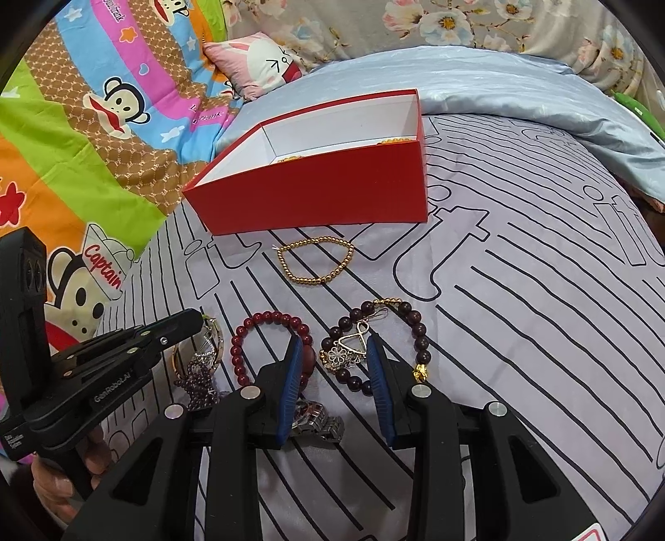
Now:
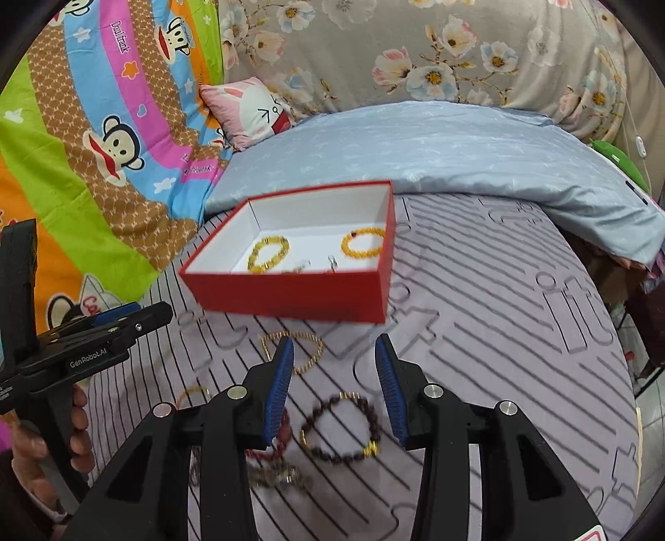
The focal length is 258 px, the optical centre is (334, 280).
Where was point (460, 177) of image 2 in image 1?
[488, 98]
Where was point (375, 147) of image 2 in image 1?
[394, 79]
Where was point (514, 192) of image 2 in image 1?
[545, 117]
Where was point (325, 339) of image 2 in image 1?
[356, 242]
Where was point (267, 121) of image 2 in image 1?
[277, 70]
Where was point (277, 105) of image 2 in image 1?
[286, 56]
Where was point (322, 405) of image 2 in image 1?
[351, 316]
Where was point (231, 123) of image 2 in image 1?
[239, 75]
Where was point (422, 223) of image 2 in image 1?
[453, 135]
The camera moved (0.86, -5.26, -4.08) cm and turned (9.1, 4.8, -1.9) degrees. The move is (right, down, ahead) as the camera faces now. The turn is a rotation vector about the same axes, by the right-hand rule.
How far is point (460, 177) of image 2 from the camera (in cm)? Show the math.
Match in image 1: (488, 98)
Lens distortion: too large to triangulate
Depth by eye ≈ 36.3 cm
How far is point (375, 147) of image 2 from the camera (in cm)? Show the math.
Match in image 1: (394, 79)
Lens distortion: too large to triangulate
Depth by eye ≈ 54.3 cm
